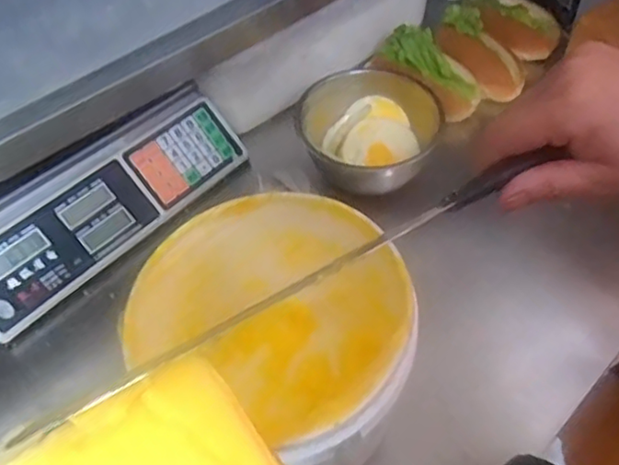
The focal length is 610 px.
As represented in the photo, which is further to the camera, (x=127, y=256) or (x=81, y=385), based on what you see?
(x=127, y=256)

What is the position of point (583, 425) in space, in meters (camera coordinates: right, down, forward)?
(0.644, 0.453, 1.396)

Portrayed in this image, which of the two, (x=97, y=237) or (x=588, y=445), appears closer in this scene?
(x=97, y=237)

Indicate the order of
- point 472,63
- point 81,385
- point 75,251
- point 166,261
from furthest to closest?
1. point 472,63
2. point 75,251
3. point 81,385
4. point 166,261

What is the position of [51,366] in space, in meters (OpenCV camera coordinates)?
(-0.252, 0.131, 0.664)

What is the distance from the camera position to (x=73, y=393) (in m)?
0.623

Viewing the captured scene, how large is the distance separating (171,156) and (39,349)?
0.243 metres

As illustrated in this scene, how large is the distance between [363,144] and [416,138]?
0.068 metres

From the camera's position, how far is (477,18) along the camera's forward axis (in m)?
0.836

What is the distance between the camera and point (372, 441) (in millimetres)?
547

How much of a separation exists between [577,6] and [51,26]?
70.7cm

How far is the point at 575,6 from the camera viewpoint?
859 mm

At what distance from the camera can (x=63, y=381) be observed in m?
0.643

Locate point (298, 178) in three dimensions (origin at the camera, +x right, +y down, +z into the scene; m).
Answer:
(-0.010, -0.063, 0.709)

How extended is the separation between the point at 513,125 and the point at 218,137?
20.97 inches

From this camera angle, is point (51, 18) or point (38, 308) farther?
point (38, 308)

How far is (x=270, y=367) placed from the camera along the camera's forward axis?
0.638 metres

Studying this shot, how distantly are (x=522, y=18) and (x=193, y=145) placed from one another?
0.509 m

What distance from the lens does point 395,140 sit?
0.727 metres

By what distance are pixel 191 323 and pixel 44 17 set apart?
0.931ft

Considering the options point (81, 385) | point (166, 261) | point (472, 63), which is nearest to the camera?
point (166, 261)

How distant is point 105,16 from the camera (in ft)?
1.872

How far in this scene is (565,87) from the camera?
10.50 inches
